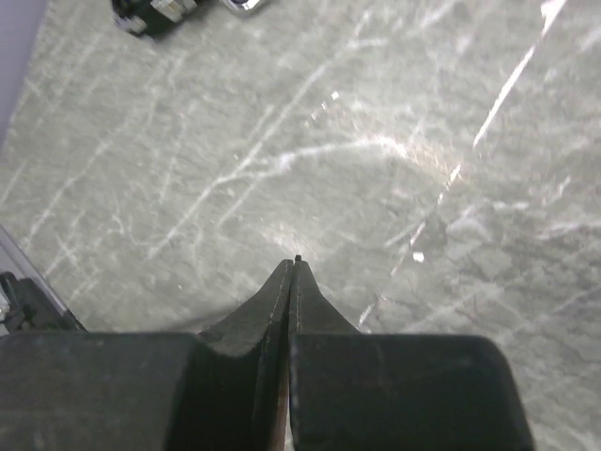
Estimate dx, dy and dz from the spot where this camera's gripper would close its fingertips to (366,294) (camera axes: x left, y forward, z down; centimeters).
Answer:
(-4.6, 10.2, 3.0)

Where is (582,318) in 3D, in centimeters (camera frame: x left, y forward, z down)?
(-14.8, 19.7, 5.1)

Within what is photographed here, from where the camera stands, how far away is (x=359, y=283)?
0.832 feet

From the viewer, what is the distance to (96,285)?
0.381m

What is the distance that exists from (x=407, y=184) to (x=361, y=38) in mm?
109

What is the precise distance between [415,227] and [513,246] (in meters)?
0.057

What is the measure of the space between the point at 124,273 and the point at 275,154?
0.660ft

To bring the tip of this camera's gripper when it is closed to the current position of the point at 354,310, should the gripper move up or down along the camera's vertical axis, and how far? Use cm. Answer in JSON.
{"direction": "down", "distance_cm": 4.1}

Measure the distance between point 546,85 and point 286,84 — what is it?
0.565 ft

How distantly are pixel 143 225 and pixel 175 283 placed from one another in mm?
67

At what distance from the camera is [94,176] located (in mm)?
387

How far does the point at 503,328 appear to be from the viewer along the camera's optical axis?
0.700ft

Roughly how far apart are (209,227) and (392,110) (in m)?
0.175

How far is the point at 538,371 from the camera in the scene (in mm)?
205

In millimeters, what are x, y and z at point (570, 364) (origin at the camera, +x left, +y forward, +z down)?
(-143, 199, 76)

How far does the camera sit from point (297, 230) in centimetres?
27.7

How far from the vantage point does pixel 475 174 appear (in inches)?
8.77

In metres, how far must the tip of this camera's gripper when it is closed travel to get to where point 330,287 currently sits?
0.119

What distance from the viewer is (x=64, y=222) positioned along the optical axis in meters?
0.409

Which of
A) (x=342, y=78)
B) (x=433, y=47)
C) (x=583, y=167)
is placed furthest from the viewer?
(x=342, y=78)

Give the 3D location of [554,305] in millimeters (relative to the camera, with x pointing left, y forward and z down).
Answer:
(-137, 203, 46)

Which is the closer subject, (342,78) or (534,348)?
(534,348)

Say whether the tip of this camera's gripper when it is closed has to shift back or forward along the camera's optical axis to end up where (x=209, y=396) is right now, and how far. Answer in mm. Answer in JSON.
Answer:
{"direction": "back", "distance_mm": 109}

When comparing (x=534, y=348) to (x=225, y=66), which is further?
(x=225, y=66)

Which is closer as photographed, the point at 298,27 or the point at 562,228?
the point at 562,228

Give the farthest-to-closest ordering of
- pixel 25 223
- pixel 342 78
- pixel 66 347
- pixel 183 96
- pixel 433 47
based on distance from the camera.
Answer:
pixel 25 223
pixel 183 96
pixel 342 78
pixel 433 47
pixel 66 347

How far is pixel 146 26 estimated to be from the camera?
0.323m
